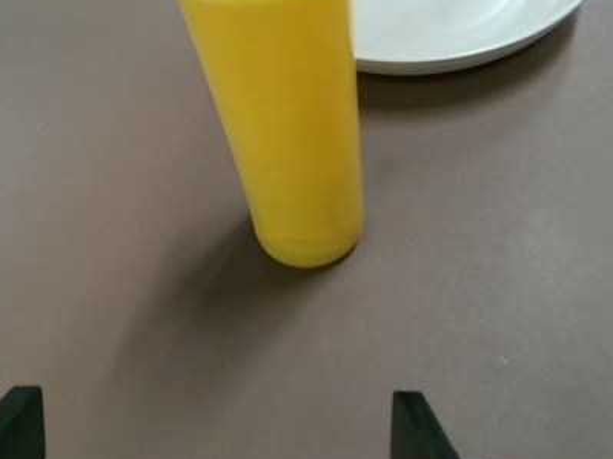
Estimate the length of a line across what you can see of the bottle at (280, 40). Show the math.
Physical size ≈ 4.2 cm
Edge pixels: (195, 44), (350, 37)
Size in the image = √((350 - 195)² + (44 - 37)²) = 155 px
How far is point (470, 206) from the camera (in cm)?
24.6
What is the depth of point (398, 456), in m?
0.139
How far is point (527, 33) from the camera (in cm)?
26.0
